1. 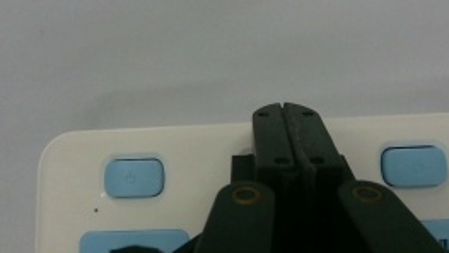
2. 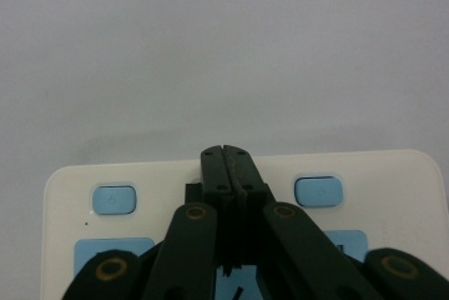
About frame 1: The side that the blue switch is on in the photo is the right.
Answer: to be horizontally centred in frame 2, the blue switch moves left.
